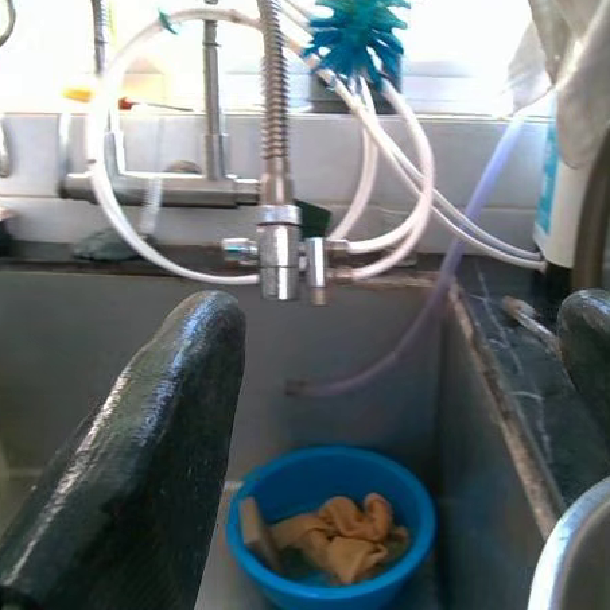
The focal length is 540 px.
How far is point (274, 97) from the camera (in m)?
0.29
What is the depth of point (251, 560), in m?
0.40
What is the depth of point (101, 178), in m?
0.44
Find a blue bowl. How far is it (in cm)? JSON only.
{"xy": [294, 485], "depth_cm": 48.3}
